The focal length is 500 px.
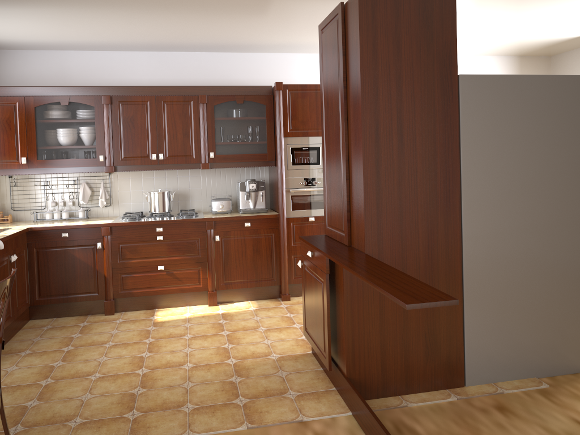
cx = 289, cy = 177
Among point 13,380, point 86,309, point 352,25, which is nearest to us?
point 352,25

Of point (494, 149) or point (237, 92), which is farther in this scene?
point (237, 92)

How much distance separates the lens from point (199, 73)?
5111 millimetres

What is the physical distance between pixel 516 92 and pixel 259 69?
295 centimetres

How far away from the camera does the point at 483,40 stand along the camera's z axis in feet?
16.4

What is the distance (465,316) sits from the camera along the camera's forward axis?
2809 millimetres

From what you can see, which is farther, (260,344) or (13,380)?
(260,344)

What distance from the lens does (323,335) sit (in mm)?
2854

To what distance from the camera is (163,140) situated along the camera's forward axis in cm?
460

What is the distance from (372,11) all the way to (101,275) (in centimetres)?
325

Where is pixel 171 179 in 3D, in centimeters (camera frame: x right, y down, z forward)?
(-120, 2, 508)

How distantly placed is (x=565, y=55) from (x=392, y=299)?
510 centimetres

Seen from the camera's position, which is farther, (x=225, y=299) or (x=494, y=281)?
(x=225, y=299)

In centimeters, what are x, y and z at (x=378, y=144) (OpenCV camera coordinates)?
(47, -18, 268)

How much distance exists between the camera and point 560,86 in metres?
2.89

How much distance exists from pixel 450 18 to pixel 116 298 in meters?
3.56

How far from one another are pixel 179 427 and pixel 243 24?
3.01 metres

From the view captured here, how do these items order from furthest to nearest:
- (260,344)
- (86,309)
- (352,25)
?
(86,309), (260,344), (352,25)

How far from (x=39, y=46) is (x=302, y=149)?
2632 millimetres

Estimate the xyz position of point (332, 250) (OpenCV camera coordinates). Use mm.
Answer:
(237, 406, 2778)

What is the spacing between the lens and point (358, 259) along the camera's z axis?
251cm

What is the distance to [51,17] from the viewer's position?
3.77 m

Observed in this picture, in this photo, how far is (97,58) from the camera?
4.91m
